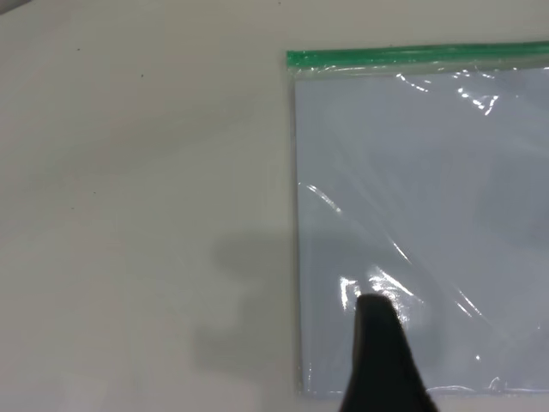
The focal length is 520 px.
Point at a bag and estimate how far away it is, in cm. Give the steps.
Position in the image: (429, 215)
Opposite edges: (417, 47), (427, 385)
Size in pixels = sqrt((427 - 417)**2 + (385 - 47)**2) = 338 px
Actual size ~ 23.4 cm
Distance = focal length * actual size / size in pixels = 520 * 23.4 / 338 = 36.0 cm
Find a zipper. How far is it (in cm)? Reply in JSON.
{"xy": [412, 57], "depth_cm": 37.6}
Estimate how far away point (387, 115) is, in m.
0.37
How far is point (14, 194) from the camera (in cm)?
38.1
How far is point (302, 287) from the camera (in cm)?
36.0
